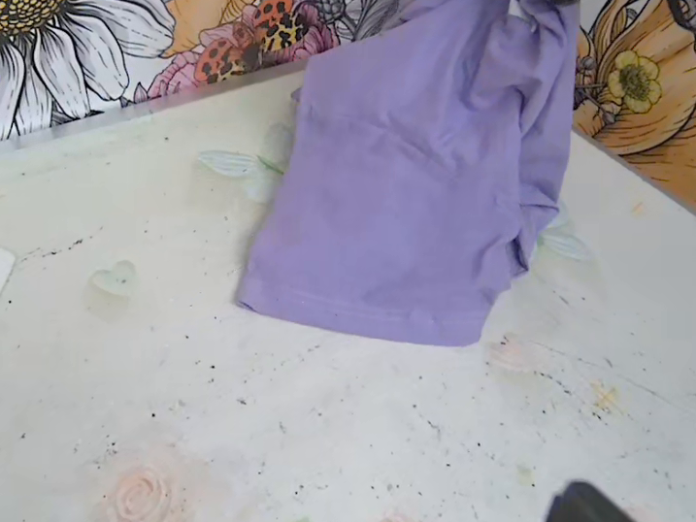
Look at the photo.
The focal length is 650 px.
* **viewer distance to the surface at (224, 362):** 46 cm
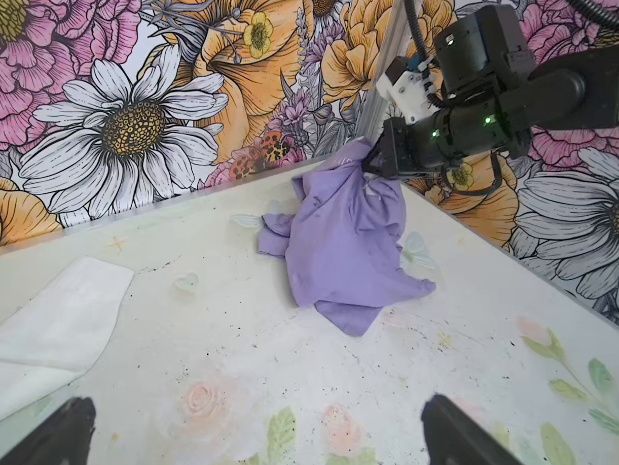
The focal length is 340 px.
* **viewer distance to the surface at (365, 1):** 68 cm
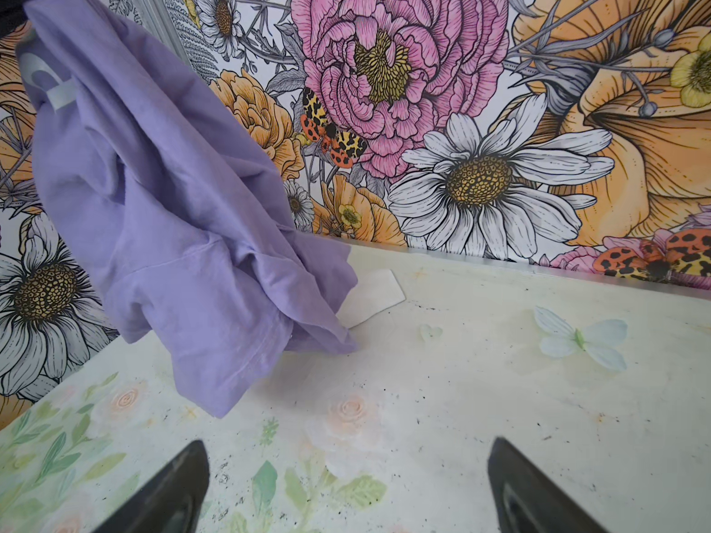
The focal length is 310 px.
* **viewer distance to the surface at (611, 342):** 39 cm
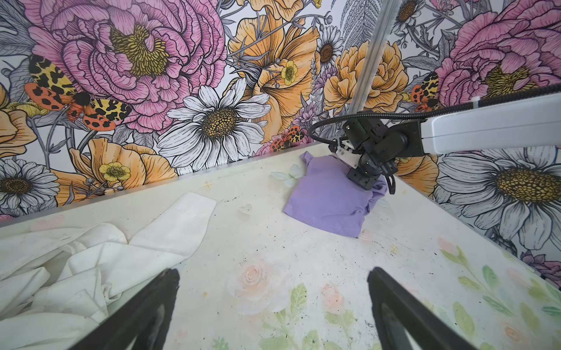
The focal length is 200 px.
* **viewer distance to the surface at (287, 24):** 52 cm
